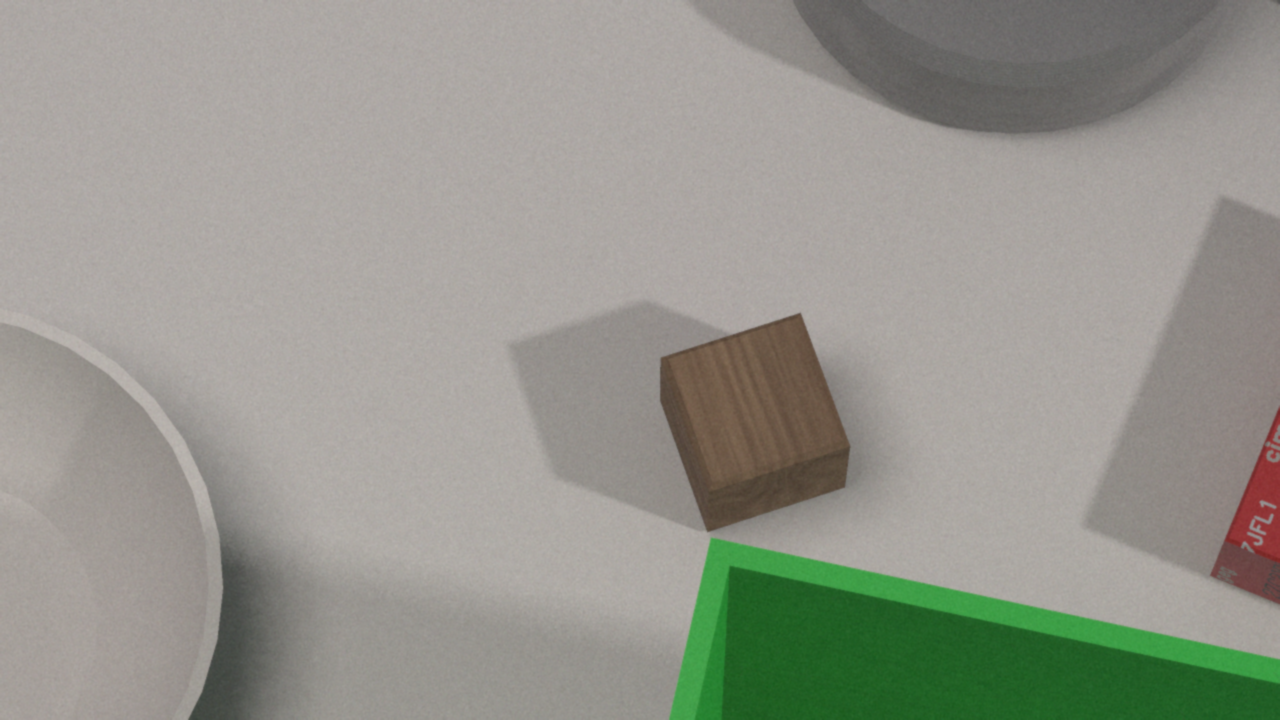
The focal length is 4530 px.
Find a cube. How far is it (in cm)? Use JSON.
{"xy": [754, 422], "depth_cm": 96.9}
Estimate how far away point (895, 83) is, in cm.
101.3
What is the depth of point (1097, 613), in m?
0.988
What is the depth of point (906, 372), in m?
1.006
